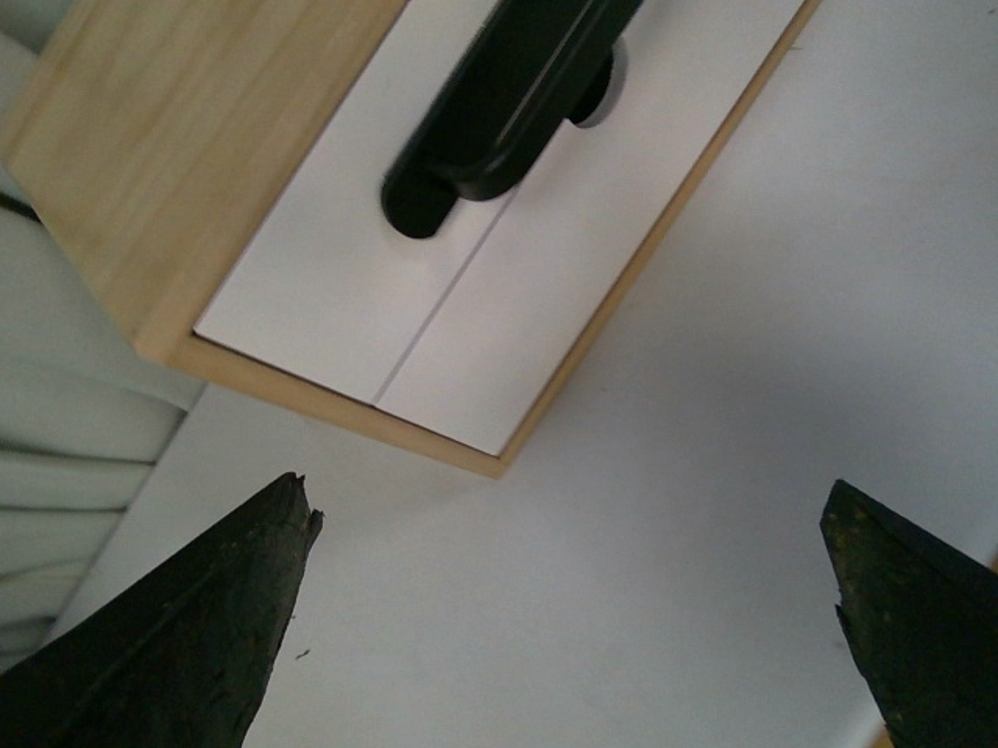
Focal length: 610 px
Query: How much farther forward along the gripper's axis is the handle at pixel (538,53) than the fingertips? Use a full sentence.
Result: Counting only the direction the gripper points, the handle at pixel (538,53) is ahead of the jaw tips by 0.147 m.
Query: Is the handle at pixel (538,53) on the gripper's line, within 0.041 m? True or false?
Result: false
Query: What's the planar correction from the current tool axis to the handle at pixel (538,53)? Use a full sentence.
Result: The in-plane displacement from the gripper axis to the handle at pixel (538,53) amounts to 0.005 m right and 0.062 m up.
